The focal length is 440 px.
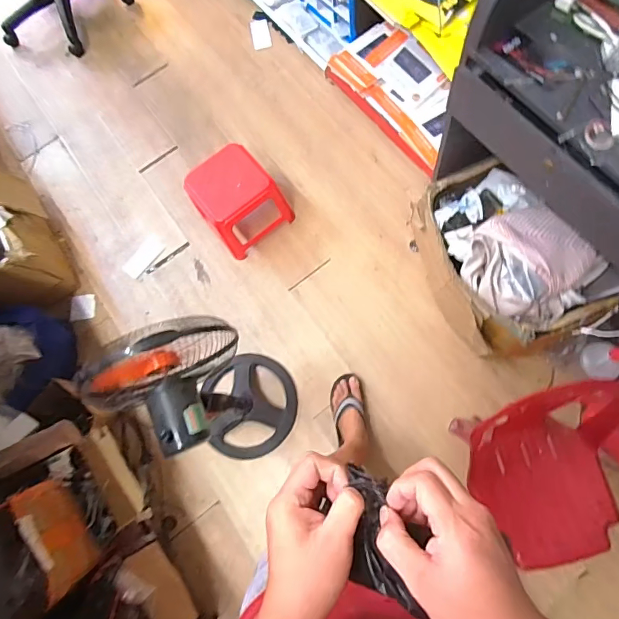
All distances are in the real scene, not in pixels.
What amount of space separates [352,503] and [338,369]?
108.4cm

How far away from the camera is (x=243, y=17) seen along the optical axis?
71.37 inches

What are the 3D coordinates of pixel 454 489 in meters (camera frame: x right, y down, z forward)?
(0.118, 0.144, 0.362)

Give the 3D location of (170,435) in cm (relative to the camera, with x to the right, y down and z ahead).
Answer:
(-28.4, 25.6, 95.0)

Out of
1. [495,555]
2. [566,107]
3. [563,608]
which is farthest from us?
[563,608]

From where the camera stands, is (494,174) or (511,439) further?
(494,174)

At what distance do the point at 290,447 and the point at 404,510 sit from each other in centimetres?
107.6

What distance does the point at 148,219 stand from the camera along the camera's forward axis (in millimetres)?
1679

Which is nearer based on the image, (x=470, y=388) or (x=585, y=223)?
(x=585, y=223)

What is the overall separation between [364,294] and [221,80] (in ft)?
3.590

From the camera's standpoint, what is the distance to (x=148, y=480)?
146.2 centimetres

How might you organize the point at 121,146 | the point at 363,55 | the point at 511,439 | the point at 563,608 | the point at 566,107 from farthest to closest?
the point at 121,146 → the point at 363,55 → the point at 563,608 → the point at 511,439 → the point at 566,107

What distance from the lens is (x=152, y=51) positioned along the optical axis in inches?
73.86

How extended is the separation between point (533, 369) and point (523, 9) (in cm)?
97.6

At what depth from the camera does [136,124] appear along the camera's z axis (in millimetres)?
1765

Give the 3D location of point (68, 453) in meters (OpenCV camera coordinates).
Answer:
(-0.631, 0.373, 1.232)

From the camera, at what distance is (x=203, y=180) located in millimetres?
1409

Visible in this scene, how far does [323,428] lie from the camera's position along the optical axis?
1404mm

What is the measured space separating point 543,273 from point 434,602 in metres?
0.958

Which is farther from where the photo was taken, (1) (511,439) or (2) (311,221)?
(2) (311,221)

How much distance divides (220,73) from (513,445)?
1732 millimetres

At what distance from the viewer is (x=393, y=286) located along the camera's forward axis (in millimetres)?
1495

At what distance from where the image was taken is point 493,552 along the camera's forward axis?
328 mm
